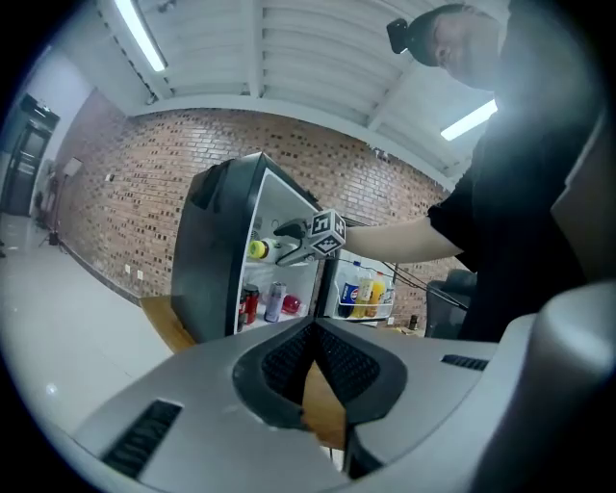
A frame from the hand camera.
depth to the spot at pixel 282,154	136.2 cm
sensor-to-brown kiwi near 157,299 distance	no brown kiwi in view
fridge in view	YES
